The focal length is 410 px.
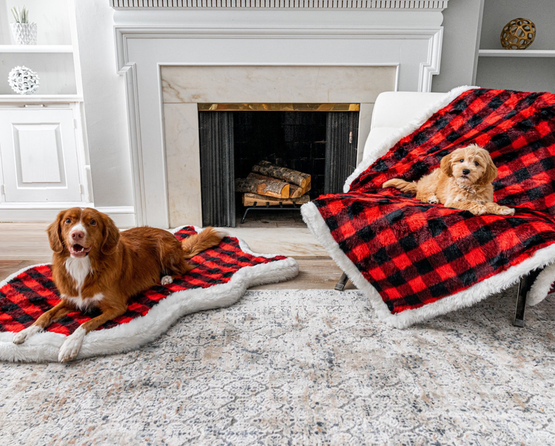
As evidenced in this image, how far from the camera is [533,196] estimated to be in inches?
73.2

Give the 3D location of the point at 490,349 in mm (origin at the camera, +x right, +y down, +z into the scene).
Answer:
(756, 449, 1448)

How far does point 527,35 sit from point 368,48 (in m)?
1.19

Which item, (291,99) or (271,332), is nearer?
(271,332)

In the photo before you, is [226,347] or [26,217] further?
[26,217]

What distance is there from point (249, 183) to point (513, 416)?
7.79ft

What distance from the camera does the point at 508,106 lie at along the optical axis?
6.77 feet

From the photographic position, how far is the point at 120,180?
2.97m

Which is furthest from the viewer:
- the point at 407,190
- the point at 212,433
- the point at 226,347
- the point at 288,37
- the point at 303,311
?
the point at 288,37

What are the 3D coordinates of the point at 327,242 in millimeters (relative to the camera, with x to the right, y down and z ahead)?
(216, 87, 1766)

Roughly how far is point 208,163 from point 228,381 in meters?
1.94

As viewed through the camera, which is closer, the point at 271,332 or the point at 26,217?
the point at 271,332

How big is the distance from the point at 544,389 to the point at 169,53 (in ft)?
8.80

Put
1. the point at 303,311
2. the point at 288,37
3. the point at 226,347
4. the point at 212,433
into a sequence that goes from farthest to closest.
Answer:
the point at 288,37 > the point at 303,311 > the point at 226,347 > the point at 212,433

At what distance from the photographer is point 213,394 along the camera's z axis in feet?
3.95

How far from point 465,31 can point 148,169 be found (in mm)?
2350

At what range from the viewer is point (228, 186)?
9.78 feet

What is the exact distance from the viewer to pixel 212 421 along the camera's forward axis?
110 cm

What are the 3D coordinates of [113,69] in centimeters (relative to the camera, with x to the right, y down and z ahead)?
(-112, -105, 279)

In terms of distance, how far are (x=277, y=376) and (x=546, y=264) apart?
3.20ft

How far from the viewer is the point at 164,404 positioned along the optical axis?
1.17 meters

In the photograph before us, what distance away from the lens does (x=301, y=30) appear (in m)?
2.65

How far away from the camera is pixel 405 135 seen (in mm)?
2281
